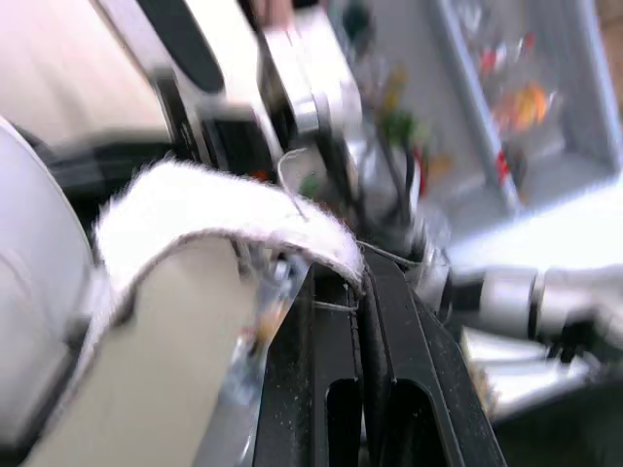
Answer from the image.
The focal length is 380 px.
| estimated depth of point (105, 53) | 9.7 inches |
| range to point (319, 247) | 2.7 inches |
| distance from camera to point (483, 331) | 12.7 inches |
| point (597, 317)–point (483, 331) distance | 3.3 inches |
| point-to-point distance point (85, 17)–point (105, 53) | 1.0 inches |
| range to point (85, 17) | 9.5 inches |
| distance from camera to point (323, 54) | 5.5 inches |
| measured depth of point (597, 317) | 10.6 inches |
